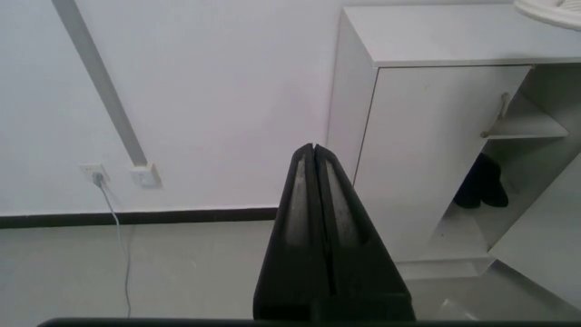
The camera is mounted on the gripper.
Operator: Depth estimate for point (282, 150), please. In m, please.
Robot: Depth: 0.902 meters.
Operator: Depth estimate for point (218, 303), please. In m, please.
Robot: Depth: 0.937 meters.
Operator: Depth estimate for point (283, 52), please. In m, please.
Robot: Depth: 0.688 meters.
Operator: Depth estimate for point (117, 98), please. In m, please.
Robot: Depth: 0.747 meters.
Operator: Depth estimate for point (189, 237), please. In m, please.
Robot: Depth: 1.089 meters.
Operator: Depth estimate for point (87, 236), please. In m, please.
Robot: Depth: 1.090 meters.
